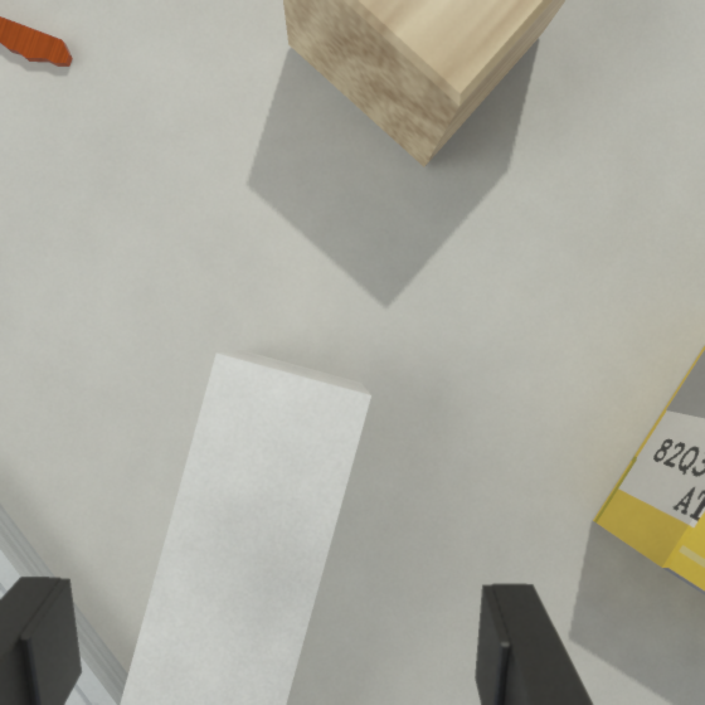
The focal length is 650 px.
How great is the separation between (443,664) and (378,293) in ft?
0.361

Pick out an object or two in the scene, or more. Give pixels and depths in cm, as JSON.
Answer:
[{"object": "block", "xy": [247, 535], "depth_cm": 14.4}]

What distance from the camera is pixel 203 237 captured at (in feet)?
0.603

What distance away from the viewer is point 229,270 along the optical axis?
0.184m

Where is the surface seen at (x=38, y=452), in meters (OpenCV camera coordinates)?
(-0.089, 0.028, 0.183)

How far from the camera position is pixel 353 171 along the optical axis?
0.607ft

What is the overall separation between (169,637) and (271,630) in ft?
0.074

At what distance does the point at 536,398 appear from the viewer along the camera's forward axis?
0.619 ft

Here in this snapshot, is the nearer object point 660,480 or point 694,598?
point 660,480

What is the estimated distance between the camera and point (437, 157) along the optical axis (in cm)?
18.6

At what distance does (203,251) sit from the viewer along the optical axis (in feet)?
0.603

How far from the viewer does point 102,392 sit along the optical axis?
18.3 cm

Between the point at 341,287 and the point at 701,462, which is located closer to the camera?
the point at 701,462

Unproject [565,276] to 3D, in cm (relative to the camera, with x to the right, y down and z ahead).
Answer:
(6.2, -2.2, 18.8)

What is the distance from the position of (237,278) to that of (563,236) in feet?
0.313

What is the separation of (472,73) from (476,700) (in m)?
0.170

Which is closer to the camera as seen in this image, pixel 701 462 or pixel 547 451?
pixel 701 462

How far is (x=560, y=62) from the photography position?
0.613ft
